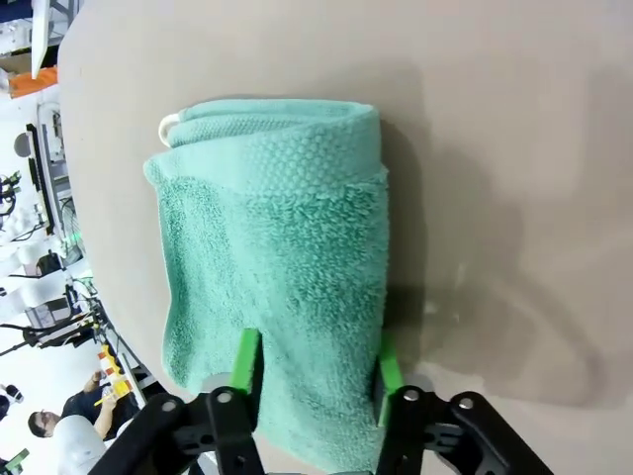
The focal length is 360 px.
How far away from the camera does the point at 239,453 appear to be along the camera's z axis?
7.8 centimetres

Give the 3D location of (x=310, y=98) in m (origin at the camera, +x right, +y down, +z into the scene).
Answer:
(-0.003, -0.061, 0.139)

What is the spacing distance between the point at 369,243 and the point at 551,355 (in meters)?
0.076

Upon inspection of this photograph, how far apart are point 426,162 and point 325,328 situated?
6.7 cm

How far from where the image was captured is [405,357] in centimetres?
14.9

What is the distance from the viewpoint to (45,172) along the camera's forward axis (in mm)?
1181

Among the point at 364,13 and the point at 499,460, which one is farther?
the point at 364,13

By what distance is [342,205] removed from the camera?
0.108 meters

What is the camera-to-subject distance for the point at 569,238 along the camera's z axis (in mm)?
88

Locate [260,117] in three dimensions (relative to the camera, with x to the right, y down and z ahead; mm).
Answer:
(-25, -56, 148)

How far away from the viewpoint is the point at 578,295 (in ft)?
0.296

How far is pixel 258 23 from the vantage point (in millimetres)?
143

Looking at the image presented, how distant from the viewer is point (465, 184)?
0.108 m

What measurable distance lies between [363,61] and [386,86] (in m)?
0.013

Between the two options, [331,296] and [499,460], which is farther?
[331,296]

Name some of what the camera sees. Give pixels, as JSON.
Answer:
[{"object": "folded towel", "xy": [277, 256]}]

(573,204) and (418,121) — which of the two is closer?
(573,204)

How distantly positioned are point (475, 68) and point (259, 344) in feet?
0.392
